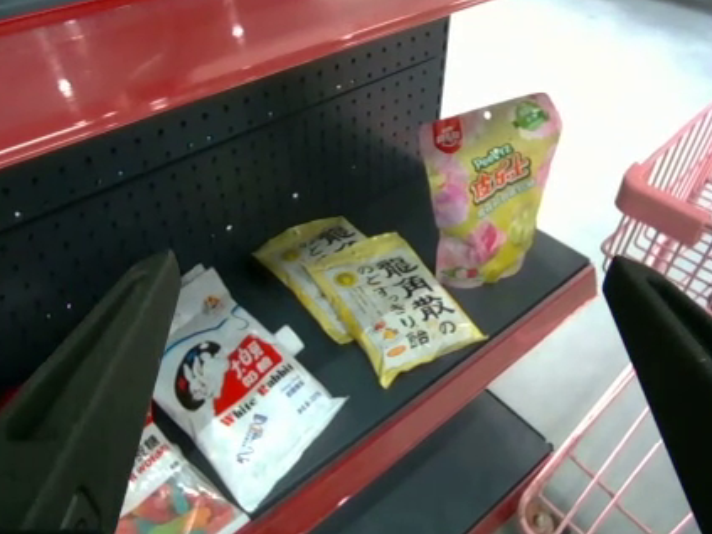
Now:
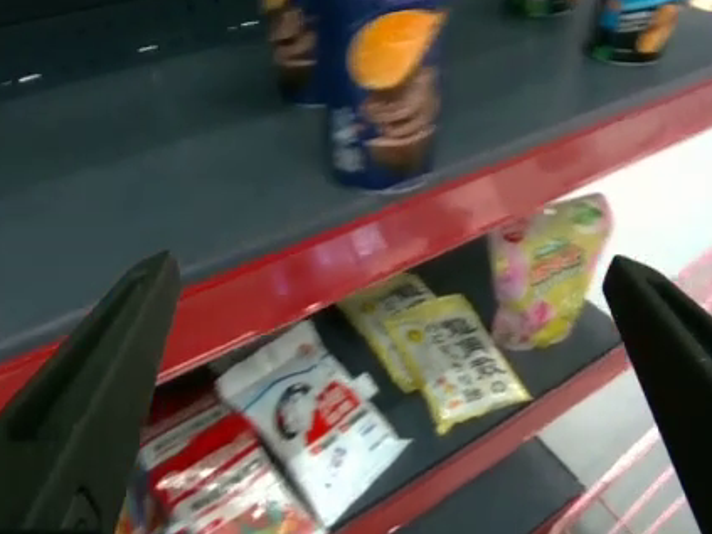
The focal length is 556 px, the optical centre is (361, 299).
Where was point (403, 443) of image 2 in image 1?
[337, 403]
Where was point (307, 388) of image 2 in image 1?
[216, 347]
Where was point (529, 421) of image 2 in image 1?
[486, 364]
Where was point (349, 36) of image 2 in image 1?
out of view
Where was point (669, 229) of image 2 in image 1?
[610, 182]
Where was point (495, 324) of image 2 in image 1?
[438, 259]
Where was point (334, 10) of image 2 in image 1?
out of view
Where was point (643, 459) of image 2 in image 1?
[614, 406]
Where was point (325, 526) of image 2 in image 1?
[247, 511]
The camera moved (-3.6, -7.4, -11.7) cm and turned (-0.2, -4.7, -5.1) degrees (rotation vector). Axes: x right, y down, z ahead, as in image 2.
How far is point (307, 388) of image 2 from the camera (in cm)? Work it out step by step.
Match in image 1: (216, 347)
Lens distortion: small
With the camera's turn undone = (216, 347) rotated by (0.2, 4.7, 5.1) degrees = (260, 333)
Disparity in y = 333 - 388 = -55 px
Pixels from centre = 333 - 299 = 34 px
Depth = (focal length * move down - pixels from centre * move ahead) / disparity = (556 * (-7.4) - 34 * (-11.7)) / (-55) = (-4114.4 - (-397.8)) / (-55) = -3716.6 / (-55) = 67.6 cm
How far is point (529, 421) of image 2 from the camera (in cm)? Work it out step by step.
Match in image 1: (486, 364)
Lens distortion: small
With the camera's turn undone = (486, 364) rotated by (0.2, 4.7, 5.1) degrees = (528, 377)
Disparity in y = 377 - 421 = -44 px
Pixels from centre = 377 - 299 = 78 px
Depth = (focal length * move down - pixels from centre * move ahead) / disparity = (556 * (-7.4) - 78 * (-11.7)) / (-44) = (-4114.4 - (-912.6)) / (-44) = -3201.8 / (-44) = 72.8 cm
